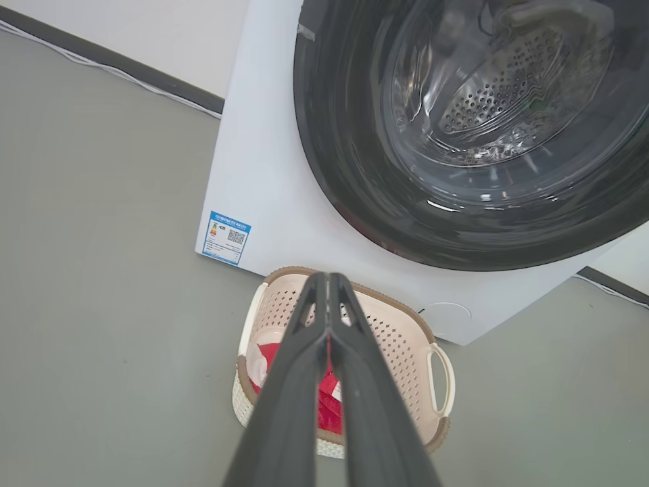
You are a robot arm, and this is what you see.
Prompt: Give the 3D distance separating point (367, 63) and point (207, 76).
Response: 75.5 cm

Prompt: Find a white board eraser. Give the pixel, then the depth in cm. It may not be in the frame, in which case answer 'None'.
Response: None

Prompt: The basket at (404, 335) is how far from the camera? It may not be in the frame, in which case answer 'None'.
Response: 55.6 cm

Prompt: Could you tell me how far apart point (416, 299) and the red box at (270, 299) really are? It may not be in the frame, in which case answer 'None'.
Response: None

